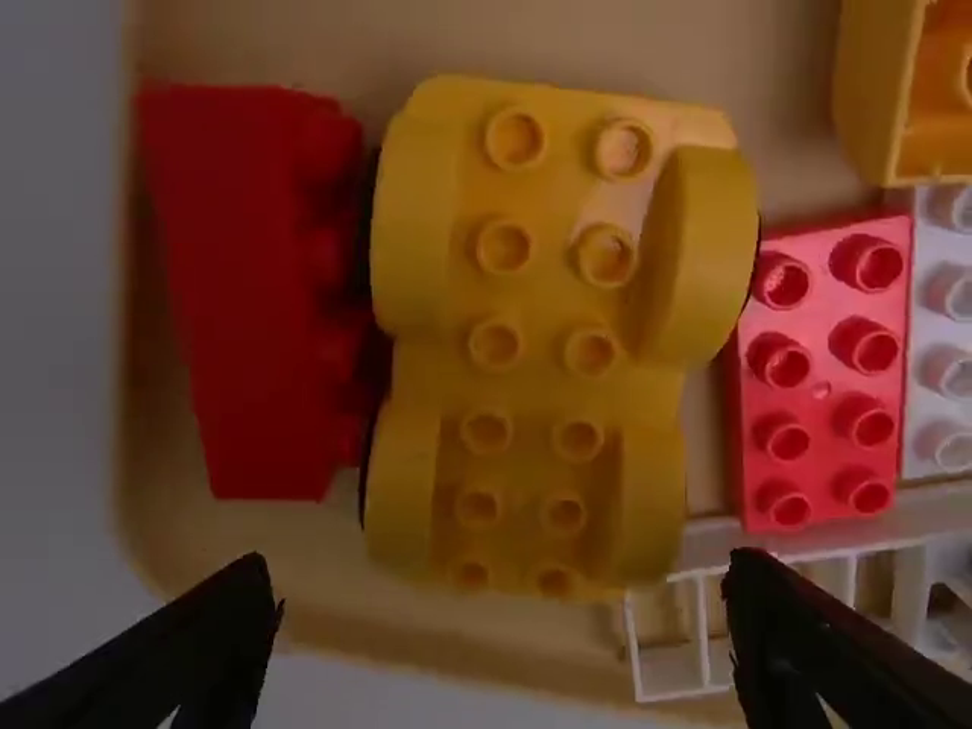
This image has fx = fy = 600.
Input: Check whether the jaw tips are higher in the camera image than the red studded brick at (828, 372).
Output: No
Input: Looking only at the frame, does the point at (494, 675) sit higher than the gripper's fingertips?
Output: No
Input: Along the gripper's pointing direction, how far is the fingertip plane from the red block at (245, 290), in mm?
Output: 14 mm
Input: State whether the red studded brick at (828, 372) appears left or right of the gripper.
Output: Right
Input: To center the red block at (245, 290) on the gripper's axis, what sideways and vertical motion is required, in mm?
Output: Left 38 mm, up 45 mm
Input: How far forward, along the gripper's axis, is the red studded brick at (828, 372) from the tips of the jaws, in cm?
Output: 3.2 cm
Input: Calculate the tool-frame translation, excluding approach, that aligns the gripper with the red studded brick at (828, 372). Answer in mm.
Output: Right 63 mm, up 22 mm
